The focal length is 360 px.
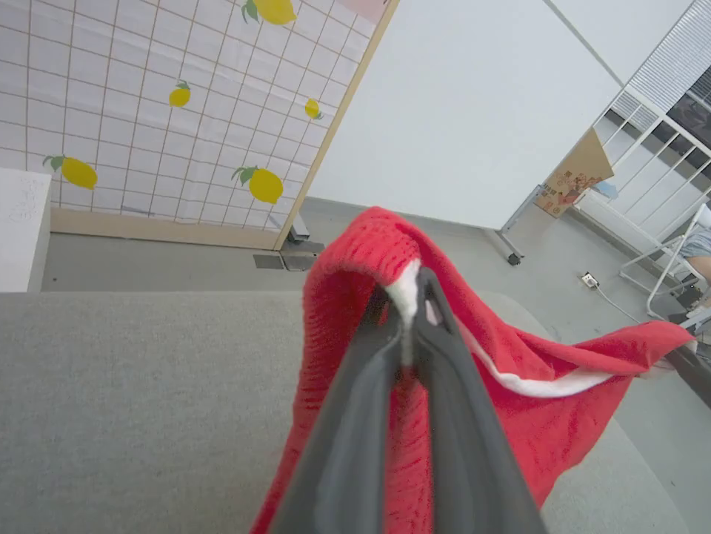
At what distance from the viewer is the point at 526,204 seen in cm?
164.8

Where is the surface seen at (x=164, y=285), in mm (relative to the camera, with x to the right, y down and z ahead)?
(-404, 37, 813)

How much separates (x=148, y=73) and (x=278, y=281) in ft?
1.69

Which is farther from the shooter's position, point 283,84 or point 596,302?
point 596,302

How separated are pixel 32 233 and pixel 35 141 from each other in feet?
0.56

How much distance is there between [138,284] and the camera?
790mm

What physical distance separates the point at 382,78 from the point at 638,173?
303.8 centimetres

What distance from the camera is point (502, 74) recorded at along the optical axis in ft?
3.52

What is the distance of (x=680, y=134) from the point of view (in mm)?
2577

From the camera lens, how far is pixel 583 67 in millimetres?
1162

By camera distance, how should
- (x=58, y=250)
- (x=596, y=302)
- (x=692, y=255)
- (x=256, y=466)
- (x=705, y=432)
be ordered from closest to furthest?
1. (x=256, y=466)
2. (x=58, y=250)
3. (x=705, y=432)
4. (x=596, y=302)
5. (x=692, y=255)

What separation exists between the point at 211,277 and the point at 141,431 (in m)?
0.65

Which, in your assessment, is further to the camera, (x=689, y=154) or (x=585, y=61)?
(x=689, y=154)

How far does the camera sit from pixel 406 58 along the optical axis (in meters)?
0.94

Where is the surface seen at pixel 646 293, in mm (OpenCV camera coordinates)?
(2156, 200, 2504)

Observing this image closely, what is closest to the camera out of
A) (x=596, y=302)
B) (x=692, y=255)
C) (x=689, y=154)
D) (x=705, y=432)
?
(x=705, y=432)

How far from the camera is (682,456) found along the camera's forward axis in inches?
50.82

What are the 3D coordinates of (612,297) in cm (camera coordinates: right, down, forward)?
(156.5, 19.0, 209.1)

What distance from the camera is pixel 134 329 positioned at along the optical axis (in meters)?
0.33

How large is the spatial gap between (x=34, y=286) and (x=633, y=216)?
388.3cm

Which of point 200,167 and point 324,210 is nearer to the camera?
point 200,167

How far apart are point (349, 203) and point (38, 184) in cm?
80.1

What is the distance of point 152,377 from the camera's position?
12.11 inches
